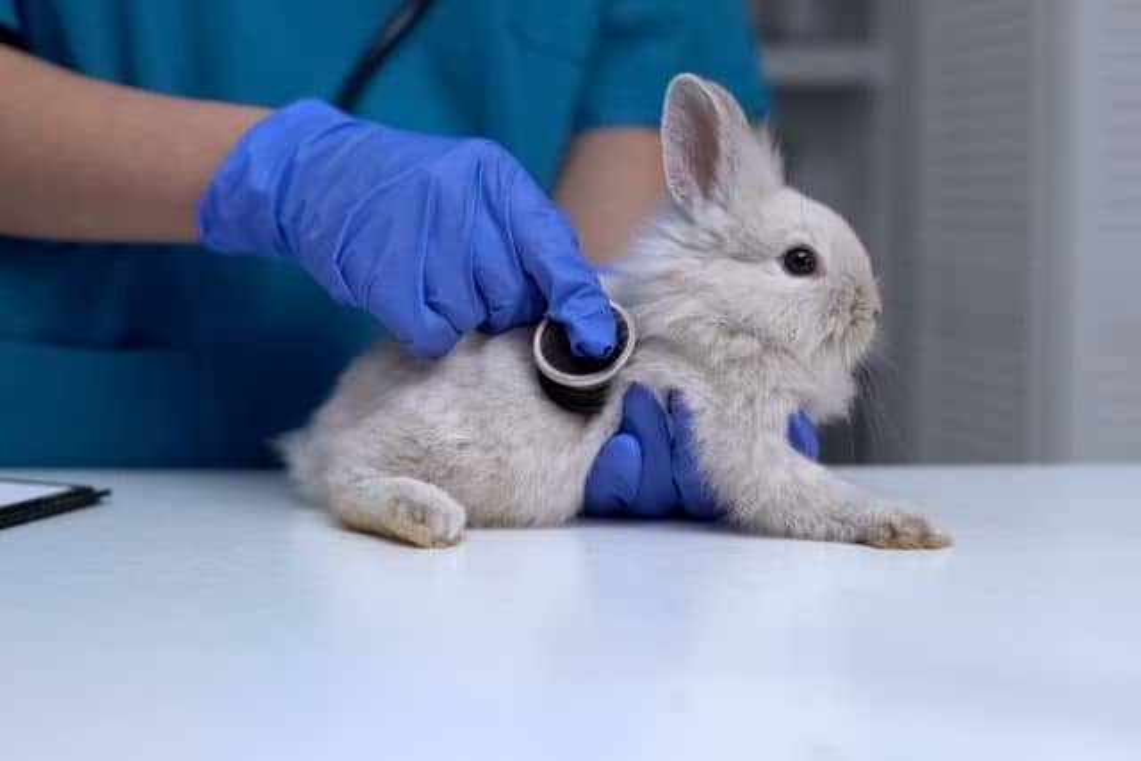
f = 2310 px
**Question:** Width across the stethoscope chest piece, please. Give it in centimeters.
**Answer:** 4.3

